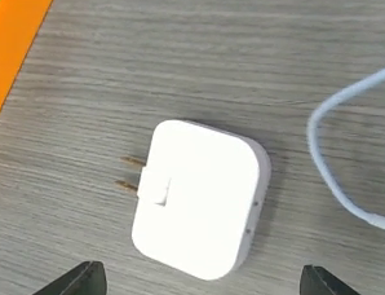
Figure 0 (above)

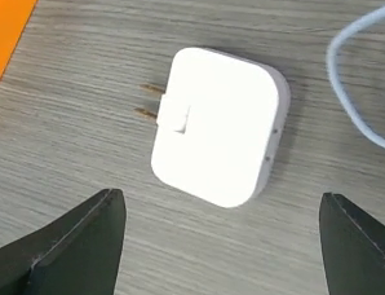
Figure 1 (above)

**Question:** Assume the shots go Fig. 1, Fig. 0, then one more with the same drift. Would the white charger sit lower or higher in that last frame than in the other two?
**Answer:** lower

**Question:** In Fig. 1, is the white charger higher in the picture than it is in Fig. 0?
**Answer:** yes

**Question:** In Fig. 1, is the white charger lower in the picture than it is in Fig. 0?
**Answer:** no

